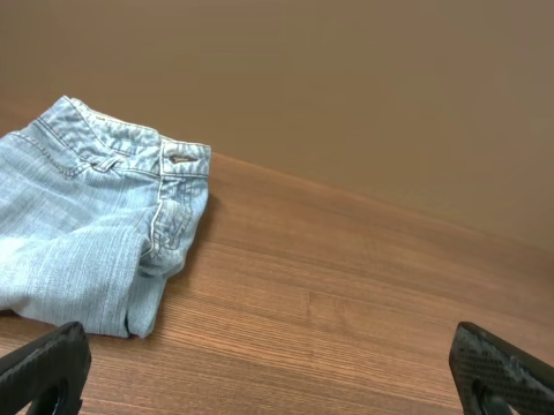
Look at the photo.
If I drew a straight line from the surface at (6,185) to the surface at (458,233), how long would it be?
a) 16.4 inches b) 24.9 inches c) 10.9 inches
b)
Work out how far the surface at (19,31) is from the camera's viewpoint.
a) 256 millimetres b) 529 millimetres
b)
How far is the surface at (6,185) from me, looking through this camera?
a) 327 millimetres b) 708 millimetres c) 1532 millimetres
a)
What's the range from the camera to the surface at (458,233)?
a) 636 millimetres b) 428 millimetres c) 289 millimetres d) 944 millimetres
a)
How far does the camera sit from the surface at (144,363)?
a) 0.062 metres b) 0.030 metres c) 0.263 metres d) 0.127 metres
c)
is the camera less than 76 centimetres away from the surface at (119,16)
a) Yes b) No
a)
